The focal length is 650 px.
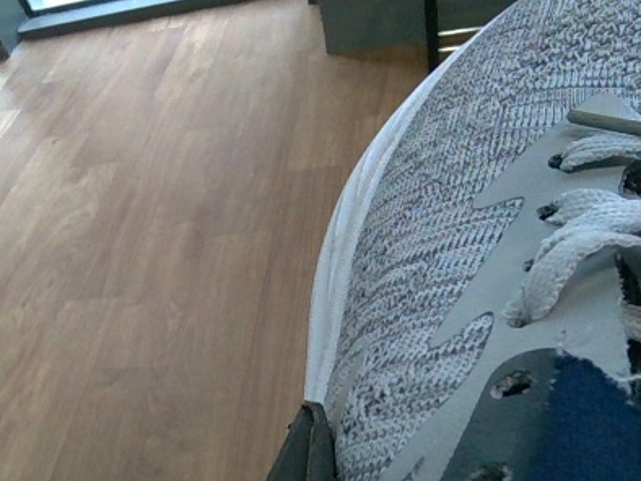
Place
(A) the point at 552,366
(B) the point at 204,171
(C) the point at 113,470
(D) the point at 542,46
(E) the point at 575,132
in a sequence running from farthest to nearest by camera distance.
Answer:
1. (B) the point at 204,171
2. (C) the point at 113,470
3. (D) the point at 542,46
4. (E) the point at 575,132
5. (A) the point at 552,366

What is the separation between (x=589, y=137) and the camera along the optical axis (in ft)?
0.358

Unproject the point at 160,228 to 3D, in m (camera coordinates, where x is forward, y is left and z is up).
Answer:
(0.991, 0.248, 0.019)

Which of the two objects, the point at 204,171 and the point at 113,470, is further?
the point at 204,171

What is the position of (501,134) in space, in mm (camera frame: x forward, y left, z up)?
(123, -33, 19)

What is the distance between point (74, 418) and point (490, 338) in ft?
2.511

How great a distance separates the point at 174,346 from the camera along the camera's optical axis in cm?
80.1

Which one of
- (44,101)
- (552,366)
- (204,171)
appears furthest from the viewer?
(44,101)

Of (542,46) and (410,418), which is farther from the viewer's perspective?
(542,46)

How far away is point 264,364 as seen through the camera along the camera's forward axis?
0.752 meters

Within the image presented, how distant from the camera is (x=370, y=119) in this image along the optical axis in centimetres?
109.3

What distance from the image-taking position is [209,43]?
1.482 metres

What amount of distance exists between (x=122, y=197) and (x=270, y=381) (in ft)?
1.636

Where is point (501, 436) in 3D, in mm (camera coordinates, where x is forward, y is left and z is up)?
(65, -18, -20)

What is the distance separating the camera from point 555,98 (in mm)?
125

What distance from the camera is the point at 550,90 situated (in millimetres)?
128

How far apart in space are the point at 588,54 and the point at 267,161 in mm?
944

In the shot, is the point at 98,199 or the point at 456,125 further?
the point at 98,199

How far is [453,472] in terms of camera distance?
66mm

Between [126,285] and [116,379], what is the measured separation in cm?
17.0

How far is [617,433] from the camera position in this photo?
0.209 feet

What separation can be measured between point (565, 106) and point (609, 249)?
0.161 feet

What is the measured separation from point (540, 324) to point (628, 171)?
0.032 metres
